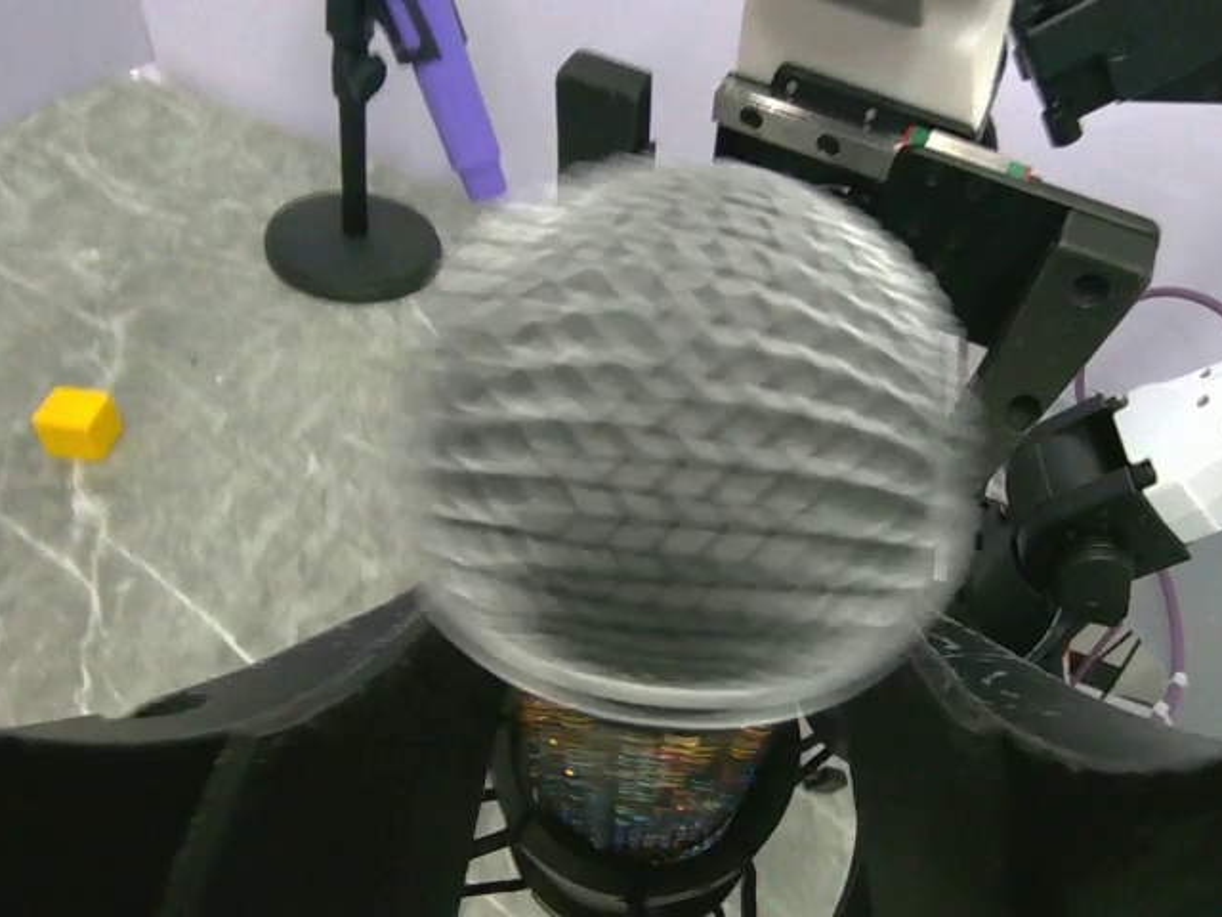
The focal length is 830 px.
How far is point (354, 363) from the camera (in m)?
0.512
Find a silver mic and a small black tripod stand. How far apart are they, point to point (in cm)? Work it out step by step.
Silver mic: pixel (690, 488), depth ≈ 7.5 cm
Small black tripod stand: pixel (354, 247), depth ≈ 56.3 cm
Gap in the image plane ≈ 28.4 cm
Depth gap = 56.3 − 7.5 = 48.8 cm
Straight-line distance = √(gap in the image plane² + depth gap²) = √(28.4² + 48.8²) = 56.5 cm
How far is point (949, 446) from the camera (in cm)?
8.0
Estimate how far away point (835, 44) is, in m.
0.184
